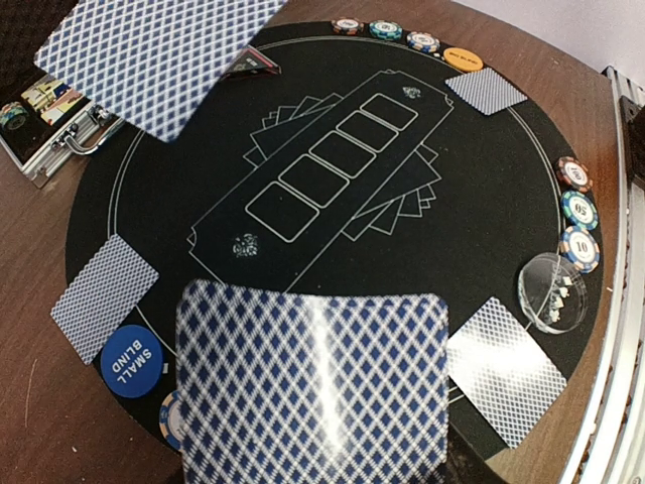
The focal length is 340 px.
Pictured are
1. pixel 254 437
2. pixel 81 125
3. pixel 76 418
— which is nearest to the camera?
pixel 254 437

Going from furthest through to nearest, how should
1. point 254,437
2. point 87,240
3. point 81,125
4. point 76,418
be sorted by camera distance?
1. point 81,125
2. point 87,240
3. point 76,418
4. point 254,437

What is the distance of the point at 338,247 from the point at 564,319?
173mm

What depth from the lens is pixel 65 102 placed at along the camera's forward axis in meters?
0.277

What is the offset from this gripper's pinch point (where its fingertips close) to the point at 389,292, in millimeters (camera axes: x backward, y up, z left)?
(-120, 27, -36)

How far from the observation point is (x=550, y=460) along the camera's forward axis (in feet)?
0.533

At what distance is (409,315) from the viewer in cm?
7.3

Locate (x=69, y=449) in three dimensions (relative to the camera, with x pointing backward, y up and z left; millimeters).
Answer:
(-158, -136, 181)

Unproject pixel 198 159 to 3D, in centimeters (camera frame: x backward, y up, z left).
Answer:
(-26.1, 7.7, 11.1)

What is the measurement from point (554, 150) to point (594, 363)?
20.5 cm

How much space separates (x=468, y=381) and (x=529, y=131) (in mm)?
253

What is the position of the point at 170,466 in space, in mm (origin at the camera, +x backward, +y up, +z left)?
(-162, -130, 97)

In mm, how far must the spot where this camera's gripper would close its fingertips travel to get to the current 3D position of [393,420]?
34

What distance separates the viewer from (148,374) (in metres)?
0.181

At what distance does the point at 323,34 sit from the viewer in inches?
13.94

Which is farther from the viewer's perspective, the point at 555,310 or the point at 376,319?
the point at 555,310

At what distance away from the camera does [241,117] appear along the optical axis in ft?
0.928

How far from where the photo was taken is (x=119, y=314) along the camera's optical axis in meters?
0.199

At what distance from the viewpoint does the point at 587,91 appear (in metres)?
0.346

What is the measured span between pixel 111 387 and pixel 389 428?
19.5 centimetres

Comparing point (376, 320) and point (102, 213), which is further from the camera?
point (102, 213)

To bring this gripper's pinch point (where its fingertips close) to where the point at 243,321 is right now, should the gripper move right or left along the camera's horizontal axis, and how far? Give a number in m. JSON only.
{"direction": "left", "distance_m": 0.018}

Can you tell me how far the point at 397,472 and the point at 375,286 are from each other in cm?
15.4

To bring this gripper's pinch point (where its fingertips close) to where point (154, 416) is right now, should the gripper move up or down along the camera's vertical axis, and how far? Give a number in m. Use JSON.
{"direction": "down", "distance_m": 0.049}

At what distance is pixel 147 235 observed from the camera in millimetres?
228

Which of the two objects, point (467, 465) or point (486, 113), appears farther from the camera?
point (486, 113)

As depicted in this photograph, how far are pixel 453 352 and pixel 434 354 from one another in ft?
0.455
